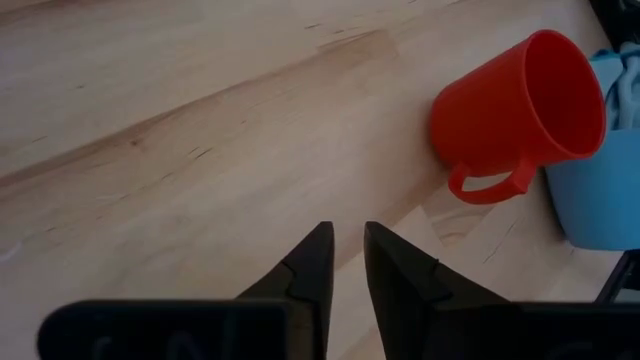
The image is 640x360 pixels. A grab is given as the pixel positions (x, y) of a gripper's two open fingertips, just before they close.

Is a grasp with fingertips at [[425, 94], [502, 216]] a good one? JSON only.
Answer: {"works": false, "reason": "off_balance"}

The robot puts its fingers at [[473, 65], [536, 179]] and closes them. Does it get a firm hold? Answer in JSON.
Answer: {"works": true}

